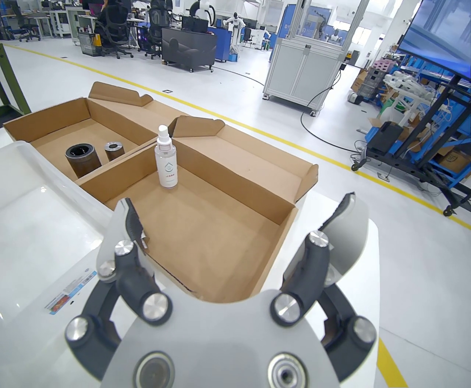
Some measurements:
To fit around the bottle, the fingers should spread 4.1 cm.
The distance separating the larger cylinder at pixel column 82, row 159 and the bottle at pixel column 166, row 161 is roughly 16.3 cm.
